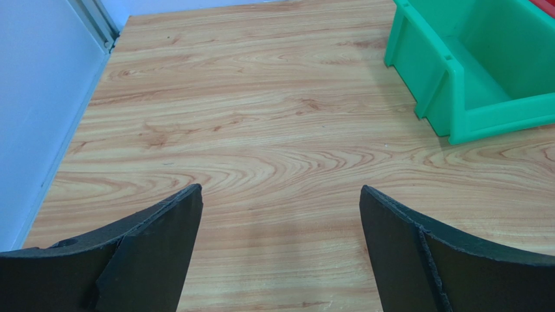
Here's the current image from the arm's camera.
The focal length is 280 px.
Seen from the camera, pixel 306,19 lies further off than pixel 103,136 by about 99 mm.
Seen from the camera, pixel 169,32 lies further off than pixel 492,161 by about 170 mm.
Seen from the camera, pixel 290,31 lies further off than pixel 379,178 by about 145 mm.
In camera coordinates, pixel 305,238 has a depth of 247 mm.
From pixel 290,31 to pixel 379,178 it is 268 mm.
